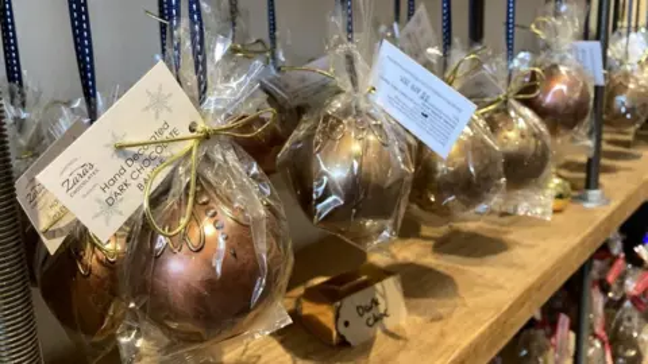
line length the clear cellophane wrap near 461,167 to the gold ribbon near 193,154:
0.201 meters
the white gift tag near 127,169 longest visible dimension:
0.082 meters
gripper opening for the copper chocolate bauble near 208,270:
0.079 meters
